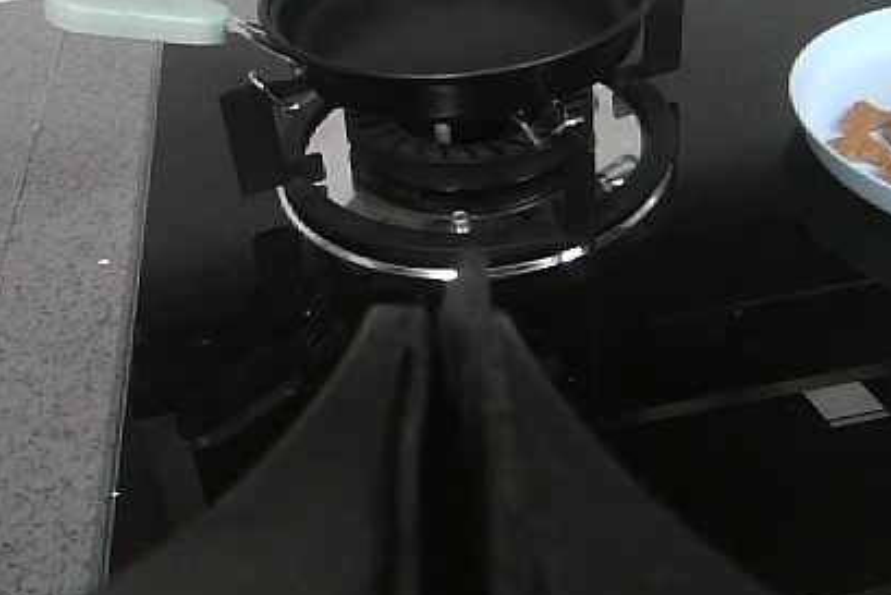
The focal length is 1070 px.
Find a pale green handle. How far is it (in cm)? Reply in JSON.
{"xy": [144, 14], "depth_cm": 38.1}
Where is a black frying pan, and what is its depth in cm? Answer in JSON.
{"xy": [469, 14], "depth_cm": 48.4}
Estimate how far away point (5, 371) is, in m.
0.40
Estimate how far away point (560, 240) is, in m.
0.41
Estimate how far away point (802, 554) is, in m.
0.30
